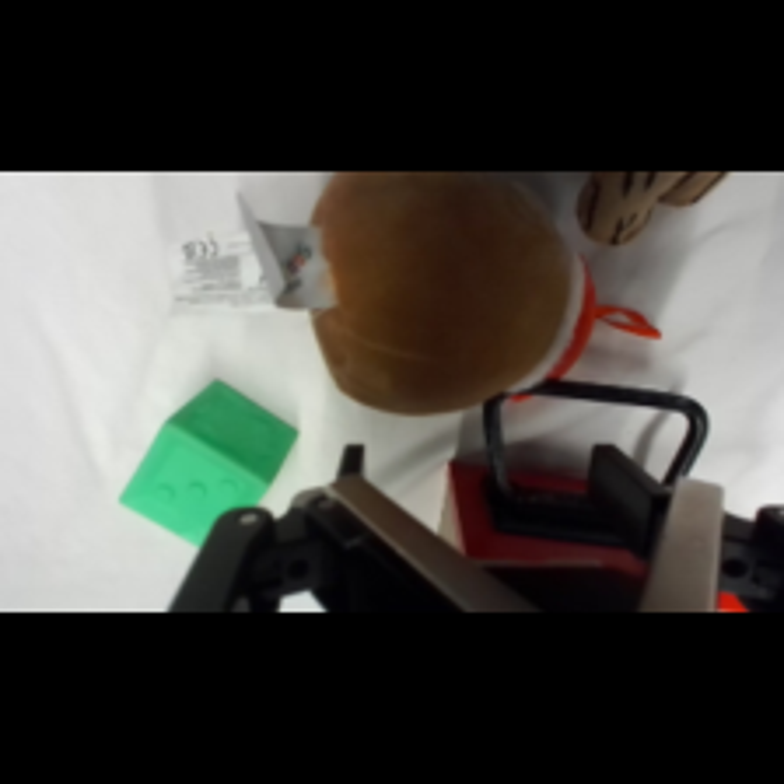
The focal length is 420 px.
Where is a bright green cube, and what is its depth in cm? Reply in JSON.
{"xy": [222, 453], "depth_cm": 19.5}
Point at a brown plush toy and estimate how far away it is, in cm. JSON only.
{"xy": [614, 208], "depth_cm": 16.3}
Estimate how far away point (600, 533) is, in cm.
18.1
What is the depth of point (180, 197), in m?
0.199
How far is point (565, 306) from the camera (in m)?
0.162
